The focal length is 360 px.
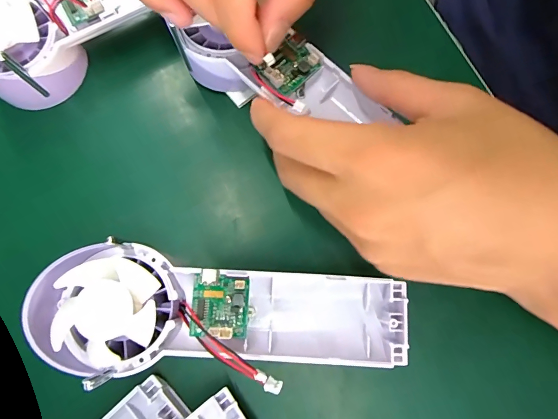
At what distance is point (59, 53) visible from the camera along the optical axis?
210mm

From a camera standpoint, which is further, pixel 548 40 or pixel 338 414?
pixel 548 40

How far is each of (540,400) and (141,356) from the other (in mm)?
486

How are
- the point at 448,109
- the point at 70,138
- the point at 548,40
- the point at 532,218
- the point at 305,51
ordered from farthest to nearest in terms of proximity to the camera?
the point at 548,40, the point at 70,138, the point at 305,51, the point at 448,109, the point at 532,218

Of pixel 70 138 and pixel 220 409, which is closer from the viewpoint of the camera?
pixel 220 409

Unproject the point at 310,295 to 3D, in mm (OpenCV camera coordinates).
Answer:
(17, 46, 191)

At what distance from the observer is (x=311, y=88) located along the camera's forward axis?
20.7 cm

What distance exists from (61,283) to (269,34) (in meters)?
0.150

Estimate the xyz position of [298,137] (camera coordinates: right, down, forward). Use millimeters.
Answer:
(8, -31, 151)

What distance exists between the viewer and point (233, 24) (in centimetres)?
15.6

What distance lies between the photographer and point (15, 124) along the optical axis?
24.3 cm

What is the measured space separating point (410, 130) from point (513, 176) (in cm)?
3.9

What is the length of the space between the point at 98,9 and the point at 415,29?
202 mm

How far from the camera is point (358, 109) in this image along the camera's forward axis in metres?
0.198

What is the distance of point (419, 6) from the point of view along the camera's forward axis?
24.1cm

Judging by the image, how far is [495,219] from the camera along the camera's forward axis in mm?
130

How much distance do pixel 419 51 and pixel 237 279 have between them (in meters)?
0.191

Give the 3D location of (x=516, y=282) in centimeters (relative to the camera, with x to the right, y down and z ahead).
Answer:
(9.4, 2.9, 14.1)

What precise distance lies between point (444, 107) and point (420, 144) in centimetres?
3.4

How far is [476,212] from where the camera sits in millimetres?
131

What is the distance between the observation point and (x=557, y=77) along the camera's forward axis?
0.272 m

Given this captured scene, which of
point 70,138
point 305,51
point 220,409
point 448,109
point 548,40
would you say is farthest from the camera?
point 548,40
